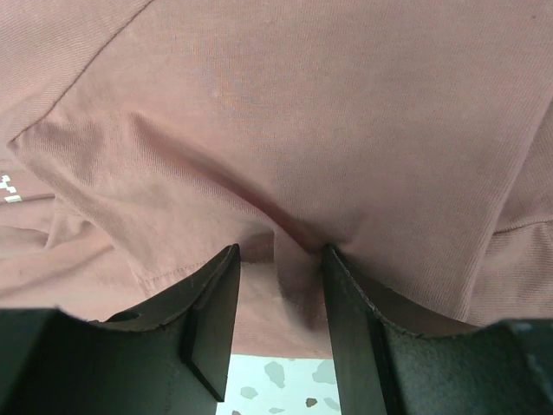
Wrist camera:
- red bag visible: Nope
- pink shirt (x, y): (302, 112)
